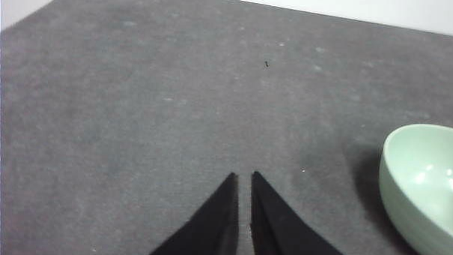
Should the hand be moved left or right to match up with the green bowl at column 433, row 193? right
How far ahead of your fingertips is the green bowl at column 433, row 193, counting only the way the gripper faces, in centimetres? 14.6
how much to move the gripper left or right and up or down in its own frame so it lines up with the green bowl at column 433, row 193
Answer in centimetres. 16.3 right and 10.9 down
